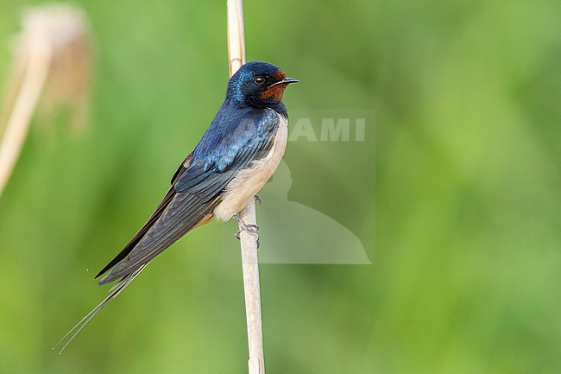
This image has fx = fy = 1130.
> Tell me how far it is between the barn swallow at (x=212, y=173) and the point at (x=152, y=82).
0.125 metres
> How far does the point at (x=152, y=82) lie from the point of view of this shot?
0.670 metres
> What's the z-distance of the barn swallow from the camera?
0.565 metres
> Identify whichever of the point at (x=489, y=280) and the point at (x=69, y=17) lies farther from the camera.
the point at (x=489, y=280)
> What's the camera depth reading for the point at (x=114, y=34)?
0.670 metres
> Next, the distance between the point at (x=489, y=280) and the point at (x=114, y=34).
0.267 metres
